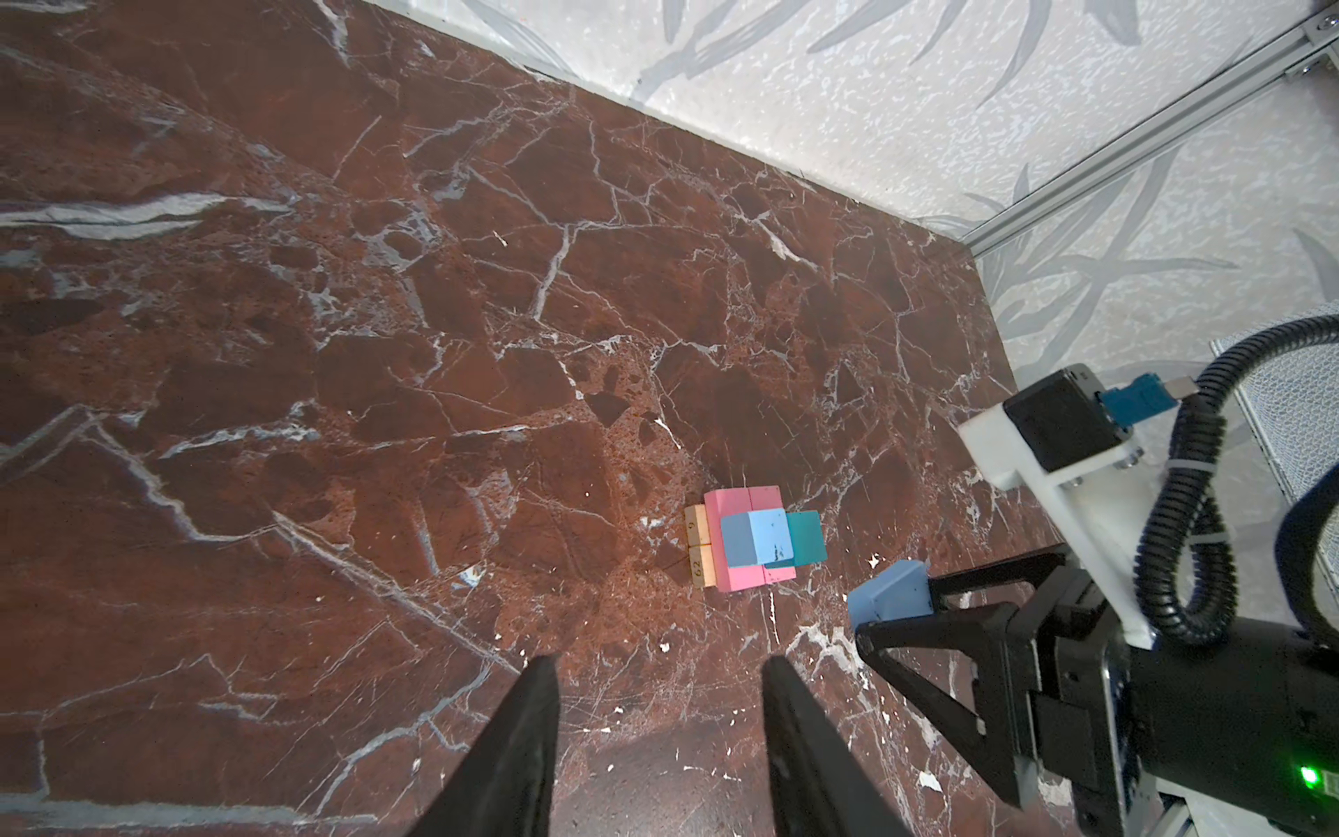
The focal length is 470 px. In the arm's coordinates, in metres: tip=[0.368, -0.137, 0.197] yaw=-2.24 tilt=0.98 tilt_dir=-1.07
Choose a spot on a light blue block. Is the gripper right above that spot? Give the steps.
Light blue block: at (755, 533)
Spot straight below the gripper: (481, 658)
Offset right in the image ≈ 0.134 m
Offset up in the image ≈ 0.060 m
Image right, in the arm's axes = (cos(yaw), sin(yaw)) = (cos(-2.24), sin(-2.24)) = (-0.620, -0.784)
Image up, in the arm's axes = (-sin(yaw), cos(yaw)) = (0.784, -0.620)
Move = offset right × image right + offset up × image up = 0.134 × (-0.620, -0.784) + 0.060 × (0.784, -0.620) = (-0.036, -0.142) m
Goal = tip + move = (0.368, -0.137) + (-0.036, -0.142) = (0.332, -0.279) m
Length of the move = √((-0.036)² + (-0.142)²) = 0.146 m
Lined up (within 0.02 m)? 0.146 ≥ 0.02, so no
